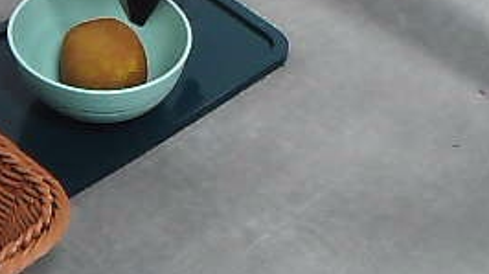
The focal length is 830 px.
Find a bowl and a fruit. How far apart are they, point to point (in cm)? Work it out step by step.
Bowl: pixel (39, 52), depth ≈ 59.3 cm
Fruit: pixel (102, 56), depth ≈ 56.3 cm
Difference across the image ≈ 5.1 cm
Depth difference = 59.3 − 56.3 = 3.0 cm
Distance = √(difference across the image² + depth difference²) = √(5.1² + 3.0²) = 5.9 cm
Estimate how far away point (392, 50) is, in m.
0.70
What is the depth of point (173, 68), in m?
0.57
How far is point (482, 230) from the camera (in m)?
0.57
